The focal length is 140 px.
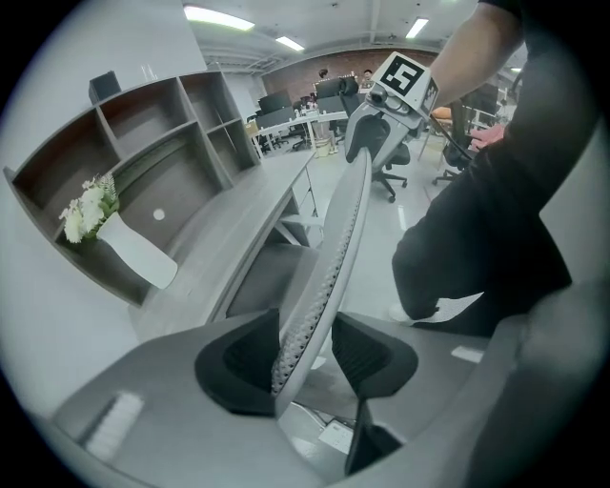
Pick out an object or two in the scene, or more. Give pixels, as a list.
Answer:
- backrest [334, 249]

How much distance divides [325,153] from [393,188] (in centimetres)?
167.7

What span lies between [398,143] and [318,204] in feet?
4.790

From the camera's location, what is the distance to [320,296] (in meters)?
0.090

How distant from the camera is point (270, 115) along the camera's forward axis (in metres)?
2.170

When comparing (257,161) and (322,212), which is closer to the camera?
(257,161)

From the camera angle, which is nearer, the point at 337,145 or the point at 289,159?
the point at 289,159

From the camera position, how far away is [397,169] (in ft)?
5.864

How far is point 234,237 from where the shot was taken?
38.0cm

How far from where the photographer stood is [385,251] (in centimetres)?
105.2

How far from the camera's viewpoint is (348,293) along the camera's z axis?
928 mm

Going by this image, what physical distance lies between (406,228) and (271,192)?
121.2 cm

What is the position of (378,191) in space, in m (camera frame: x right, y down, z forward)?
(0.872, -0.600, 1.538)

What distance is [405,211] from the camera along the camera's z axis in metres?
1.255

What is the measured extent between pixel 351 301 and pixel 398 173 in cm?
186.6

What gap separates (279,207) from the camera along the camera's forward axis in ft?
1.740

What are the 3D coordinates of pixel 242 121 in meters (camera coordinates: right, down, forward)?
(-0.335, -0.648, 0.604)
